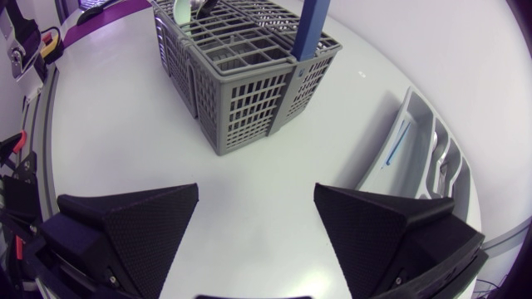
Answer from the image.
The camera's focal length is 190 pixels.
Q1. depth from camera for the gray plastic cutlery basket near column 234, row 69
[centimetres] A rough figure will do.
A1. 11 cm

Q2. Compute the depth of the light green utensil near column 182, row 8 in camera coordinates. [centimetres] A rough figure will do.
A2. 13 cm

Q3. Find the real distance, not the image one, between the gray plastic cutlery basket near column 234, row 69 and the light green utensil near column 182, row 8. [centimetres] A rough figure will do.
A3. 10 cm

